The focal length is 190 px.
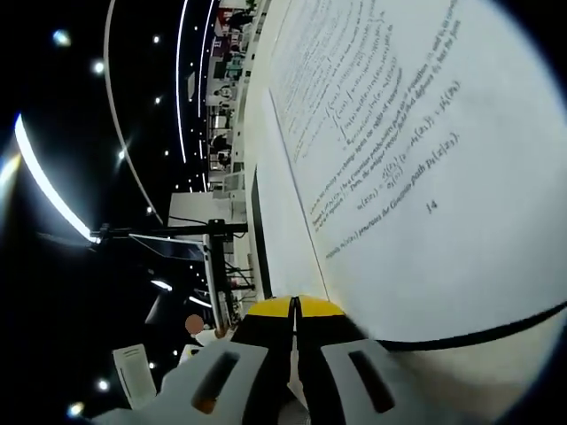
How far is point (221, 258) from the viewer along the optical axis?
541mm

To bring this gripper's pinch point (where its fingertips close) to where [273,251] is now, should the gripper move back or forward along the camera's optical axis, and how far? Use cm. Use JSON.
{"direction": "forward", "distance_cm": 11.3}

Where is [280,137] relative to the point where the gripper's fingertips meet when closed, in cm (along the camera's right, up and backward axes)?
(-1.5, 13.9, -4.7)

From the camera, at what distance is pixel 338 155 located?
0.079 m

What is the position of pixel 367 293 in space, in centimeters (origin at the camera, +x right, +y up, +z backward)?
(3.0, -3.0, -6.4)

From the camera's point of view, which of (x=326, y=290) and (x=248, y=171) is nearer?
(x=326, y=290)

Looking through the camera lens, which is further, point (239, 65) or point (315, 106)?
point (239, 65)

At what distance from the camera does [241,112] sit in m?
2.321

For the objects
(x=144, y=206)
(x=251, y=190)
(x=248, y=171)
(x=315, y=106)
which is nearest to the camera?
(x=315, y=106)

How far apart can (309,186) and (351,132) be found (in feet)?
0.161

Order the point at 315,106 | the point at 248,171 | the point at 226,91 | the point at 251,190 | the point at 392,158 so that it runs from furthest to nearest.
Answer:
the point at 226,91, the point at 248,171, the point at 251,190, the point at 315,106, the point at 392,158

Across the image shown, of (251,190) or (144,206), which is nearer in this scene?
(251,190)

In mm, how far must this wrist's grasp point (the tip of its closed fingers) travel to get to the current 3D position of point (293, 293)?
38

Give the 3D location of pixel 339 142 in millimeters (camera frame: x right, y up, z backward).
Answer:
(22, 33, -77)

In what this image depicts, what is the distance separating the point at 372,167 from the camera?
58 millimetres

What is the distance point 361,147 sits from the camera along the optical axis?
6.3cm

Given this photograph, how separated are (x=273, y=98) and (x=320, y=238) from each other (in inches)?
7.41

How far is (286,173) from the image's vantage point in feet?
0.516

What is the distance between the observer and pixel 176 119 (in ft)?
13.122

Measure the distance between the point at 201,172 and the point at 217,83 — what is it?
2944mm

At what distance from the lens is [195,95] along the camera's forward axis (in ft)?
15.267

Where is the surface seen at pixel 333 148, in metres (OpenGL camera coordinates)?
(0.020, 0.032, -0.083)

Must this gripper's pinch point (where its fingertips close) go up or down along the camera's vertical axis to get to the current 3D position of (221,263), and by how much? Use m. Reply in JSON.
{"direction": "down", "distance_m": 0.083}

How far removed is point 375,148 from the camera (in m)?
0.056

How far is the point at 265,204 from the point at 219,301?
1.097 ft

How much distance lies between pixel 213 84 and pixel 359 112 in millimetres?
6494

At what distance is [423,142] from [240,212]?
14.036 feet
